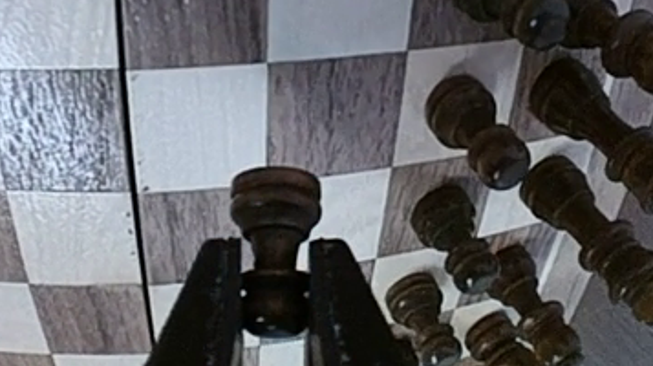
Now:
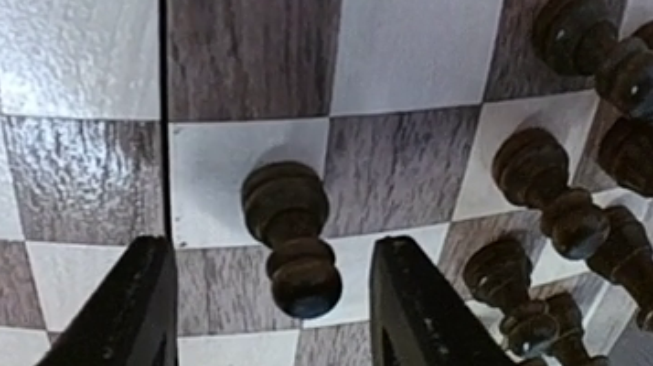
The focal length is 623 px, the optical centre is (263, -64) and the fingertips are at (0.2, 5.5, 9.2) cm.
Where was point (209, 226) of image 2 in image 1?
[168, 169]
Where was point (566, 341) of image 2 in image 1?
[519, 289]
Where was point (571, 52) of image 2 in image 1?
out of view
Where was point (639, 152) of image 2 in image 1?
[563, 96]
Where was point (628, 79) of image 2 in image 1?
[526, 14]
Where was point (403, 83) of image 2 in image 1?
[331, 31]
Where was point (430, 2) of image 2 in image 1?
out of view
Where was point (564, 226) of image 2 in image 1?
[487, 158]
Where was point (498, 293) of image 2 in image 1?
[441, 235]
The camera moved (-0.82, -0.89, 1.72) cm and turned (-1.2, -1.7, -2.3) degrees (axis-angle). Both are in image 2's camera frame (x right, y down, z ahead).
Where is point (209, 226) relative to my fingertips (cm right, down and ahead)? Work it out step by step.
Match in image 1: (168, 169)
Lens distortion: too large to triangulate
Estimated depth ≈ 10.9 cm
Right of the camera ≈ -1.0 cm
Down from the camera ≈ 5.5 cm
Offset = (right, down, depth) - fingertips = (-1.0, 5.5, 10.9) - (0.2, 5.5, 9.2) = (-1.2, 0.0, 1.7) cm
Between the fingers? no
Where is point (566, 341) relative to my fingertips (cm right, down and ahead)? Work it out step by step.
Match in image 1: (519, 289)
Lens distortion: too large to triangulate
Estimated depth ≈ 12.5 cm
Right of the camera ≈ 7.9 cm
Down from the camera ≈ 10.5 cm
Offset = (right, down, depth) - fingertips = (7.9, 10.5, 12.5) - (0.2, 5.5, 9.2) = (7.7, 5.0, 3.3) cm
Between the fingers? no
